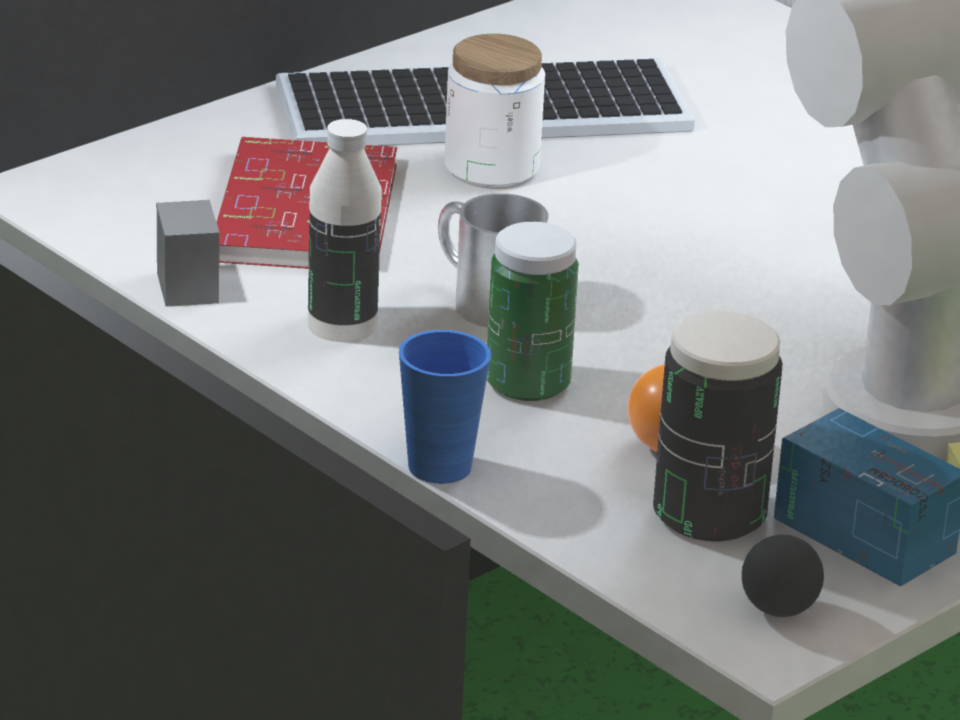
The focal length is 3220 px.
Input: Report the depth value at the box at (x=869, y=496). Report lengths in metres. Round it.
Output: 2.3 m
Input: What's the distance to the cup at (x=442, y=402) from the camera position, in metres? Round it.
Output: 2.3 m
Input: Of the two, pixel (x=354, y=339) and the ball at (x=782, y=575), which one is farther back?
Output: pixel (x=354, y=339)
Input: Tell me by how much pixel (x=499, y=634) is farther from the camera than pixel (x=444, y=254). Report lengths in metres. Round it.
Output: 0.7 m
Input: Distance from camera to pixel (x=866, y=130): does it exceed 1 m?
Output: yes
Input: Depth-wise, which is further back, pixel (x=122, y=110) or the jar at (x=532, y=311)?
Output: pixel (x=122, y=110)
Input: Depth of pixel (x=878, y=597) from the viewer, in metres? Round it.
Output: 2.2 m
